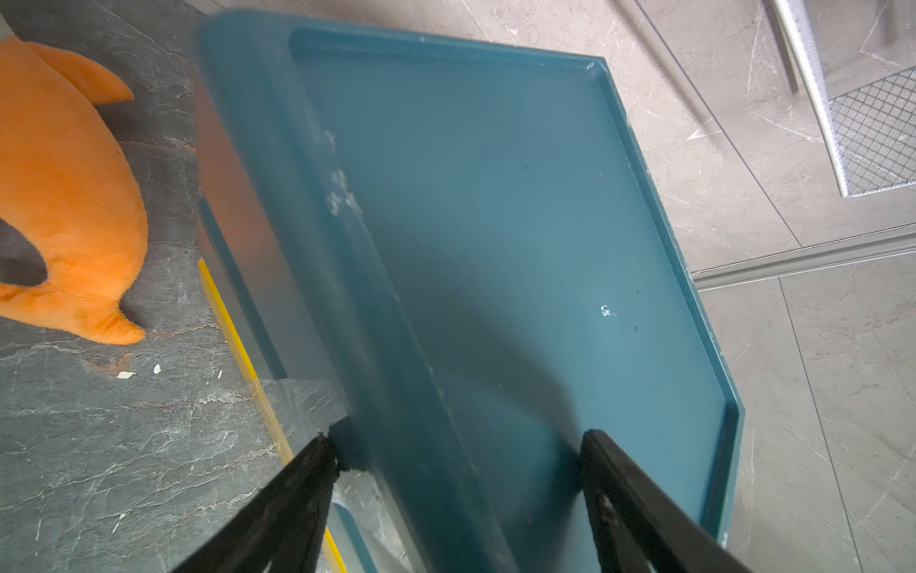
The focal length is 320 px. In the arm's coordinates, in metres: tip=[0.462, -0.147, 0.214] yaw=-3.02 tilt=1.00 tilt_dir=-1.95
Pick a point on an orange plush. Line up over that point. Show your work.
Orange plush: at (103, 251)
Spot straight below the gripper: (457, 455)
Gap right in the image ≈ -0.125 m
Gap up in the image ≈ 0.089 m
Image right, in the arm's axes = (cos(yaw), sin(yaw)) = (cos(-3.02), sin(-3.02)) = (-0.993, -0.121)
Image up, in the arm's axes = (-sin(yaw), cos(yaw)) = (0.121, -0.993)
Move = gap right * image right + gap up * image up = -0.125 * (-0.993, -0.121) + 0.089 * (0.121, -0.993) = (0.135, -0.073) m
Target = tip + move = (0.462, -0.147) + (0.135, -0.073) = (0.597, -0.220) m
Distance to move = sqrt(0.135^2 + (-0.073)^2) = 0.153 m
Already lined up (within 0.02 m)? 0.153 >= 0.02, so no
